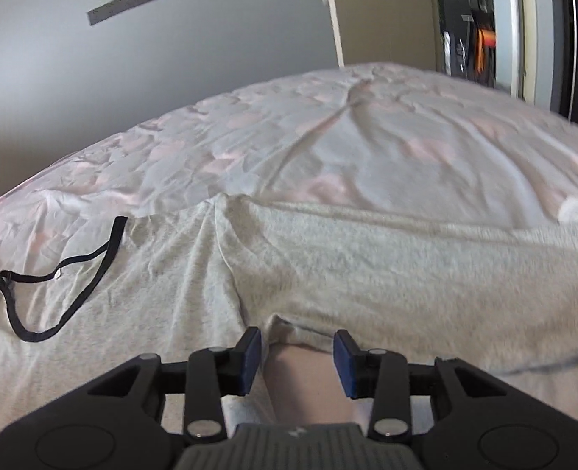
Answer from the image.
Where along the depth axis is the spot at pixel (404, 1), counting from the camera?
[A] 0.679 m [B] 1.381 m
B
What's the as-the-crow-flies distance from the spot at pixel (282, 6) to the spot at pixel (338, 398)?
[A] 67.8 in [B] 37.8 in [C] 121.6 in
A
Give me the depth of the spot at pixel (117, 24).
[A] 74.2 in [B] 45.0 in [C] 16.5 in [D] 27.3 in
B
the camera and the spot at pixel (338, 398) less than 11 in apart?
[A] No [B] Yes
B
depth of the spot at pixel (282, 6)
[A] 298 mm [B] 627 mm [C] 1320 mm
C
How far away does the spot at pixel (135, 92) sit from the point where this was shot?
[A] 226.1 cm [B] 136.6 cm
B
